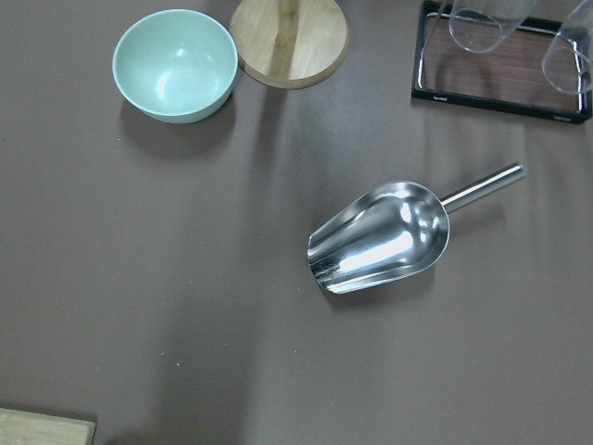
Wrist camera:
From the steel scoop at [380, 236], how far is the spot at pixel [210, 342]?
It's about 20.3 centimeters.

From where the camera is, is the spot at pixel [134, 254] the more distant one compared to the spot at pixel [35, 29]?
no

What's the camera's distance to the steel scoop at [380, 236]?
Maybe 43.4 centimeters.

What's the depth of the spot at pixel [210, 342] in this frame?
The spot at pixel [210, 342] sits about 43.6 centimeters away.

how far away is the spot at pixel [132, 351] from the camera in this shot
Its depth is about 43.2 centimeters.

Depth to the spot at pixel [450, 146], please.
About 50.0 centimeters from the camera.

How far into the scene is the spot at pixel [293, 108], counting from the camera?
50.9 centimeters.

